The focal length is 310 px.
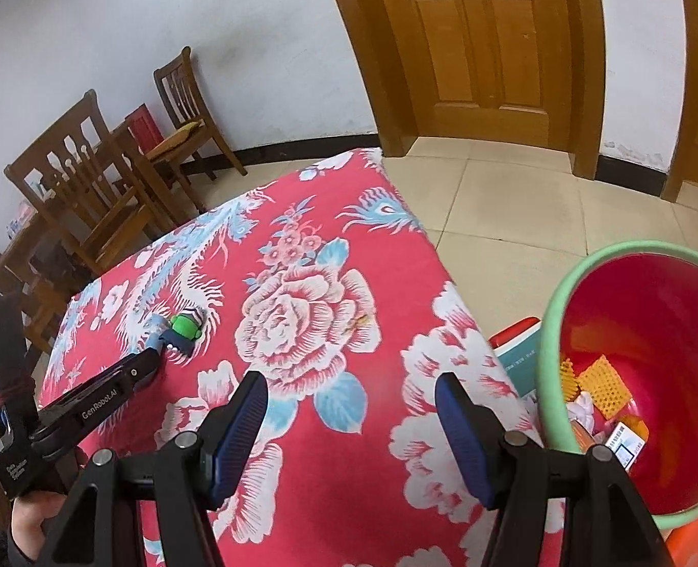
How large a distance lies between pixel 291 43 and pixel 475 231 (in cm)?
115.0

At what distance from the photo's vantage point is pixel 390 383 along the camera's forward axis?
0.175 metres

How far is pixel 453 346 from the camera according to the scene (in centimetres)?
17.8

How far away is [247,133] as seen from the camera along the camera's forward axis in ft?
5.454

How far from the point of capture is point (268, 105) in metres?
1.444

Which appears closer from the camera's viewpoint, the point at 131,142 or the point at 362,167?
the point at 362,167

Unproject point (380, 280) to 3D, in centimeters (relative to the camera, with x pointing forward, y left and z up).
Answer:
(22.7, -2.3, 0.2)

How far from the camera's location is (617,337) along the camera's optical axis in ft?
0.909

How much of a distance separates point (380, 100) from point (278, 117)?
607mm

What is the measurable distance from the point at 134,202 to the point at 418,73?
134.4 cm

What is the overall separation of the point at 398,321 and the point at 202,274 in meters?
0.214

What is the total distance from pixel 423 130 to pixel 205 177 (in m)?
1.554

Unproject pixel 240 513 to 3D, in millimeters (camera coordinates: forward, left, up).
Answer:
(143, 66, -137)

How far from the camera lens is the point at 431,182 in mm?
1205

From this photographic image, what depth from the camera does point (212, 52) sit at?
4.050ft

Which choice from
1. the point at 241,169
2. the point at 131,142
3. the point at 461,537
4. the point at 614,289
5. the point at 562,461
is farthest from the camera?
the point at 241,169

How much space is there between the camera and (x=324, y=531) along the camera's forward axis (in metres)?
0.128

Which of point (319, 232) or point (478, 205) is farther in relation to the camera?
point (478, 205)

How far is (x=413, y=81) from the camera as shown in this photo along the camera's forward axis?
4.044 ft

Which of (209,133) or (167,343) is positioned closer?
(167,343)

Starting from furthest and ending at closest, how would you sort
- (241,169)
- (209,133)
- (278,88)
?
(241,169)
(209,133)
(278,88)

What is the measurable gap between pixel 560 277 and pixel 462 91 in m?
0.948

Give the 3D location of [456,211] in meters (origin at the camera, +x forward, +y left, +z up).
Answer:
(1.057, -0.381, 0.259)
